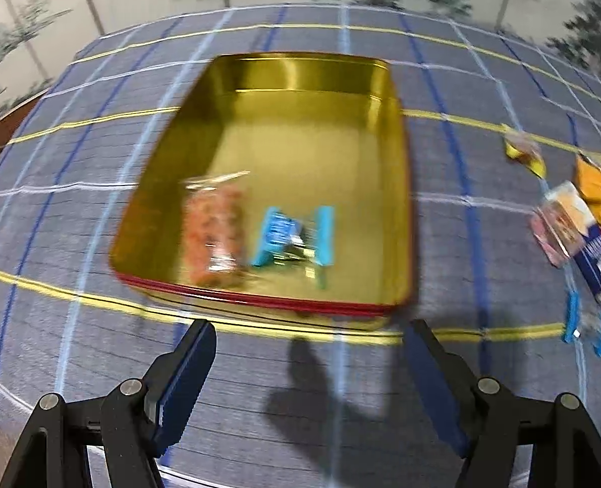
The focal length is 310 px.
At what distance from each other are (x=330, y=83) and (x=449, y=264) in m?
0.21

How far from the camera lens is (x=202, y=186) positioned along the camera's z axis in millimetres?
239

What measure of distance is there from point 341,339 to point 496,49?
0.54 m

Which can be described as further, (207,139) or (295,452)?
(207,139)

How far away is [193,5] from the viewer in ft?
2.61

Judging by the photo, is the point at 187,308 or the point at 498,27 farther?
the point at 498,27

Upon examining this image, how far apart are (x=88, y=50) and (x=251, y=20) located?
375mm

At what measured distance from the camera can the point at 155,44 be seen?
1.325 feet

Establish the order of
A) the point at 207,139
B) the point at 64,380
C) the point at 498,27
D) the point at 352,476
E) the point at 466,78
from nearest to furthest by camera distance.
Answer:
the point at 352,476 < the point at 64,380 < the point at 207,139 < the point at 466,78 < the point at 498,27

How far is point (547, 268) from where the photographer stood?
0.20 meters

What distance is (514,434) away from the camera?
0.165ft

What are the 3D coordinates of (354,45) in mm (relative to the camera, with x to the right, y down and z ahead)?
(72, -269, 354)

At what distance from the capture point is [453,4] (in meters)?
0.71

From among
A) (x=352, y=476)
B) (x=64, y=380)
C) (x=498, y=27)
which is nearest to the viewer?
(x=352, y=476)

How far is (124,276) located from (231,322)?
0.243ft

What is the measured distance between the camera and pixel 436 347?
0.295ft

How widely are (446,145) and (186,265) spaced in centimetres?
24.7

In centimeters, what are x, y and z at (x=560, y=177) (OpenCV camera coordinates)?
(27.8, -7.1, 24.1)

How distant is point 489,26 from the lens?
2.510ft

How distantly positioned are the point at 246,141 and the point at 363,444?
25.5 cm

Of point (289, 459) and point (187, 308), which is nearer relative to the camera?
point (289, 459)

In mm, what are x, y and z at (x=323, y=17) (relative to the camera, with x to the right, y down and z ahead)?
(34, -371, 409)

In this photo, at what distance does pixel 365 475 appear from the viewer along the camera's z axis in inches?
5.60
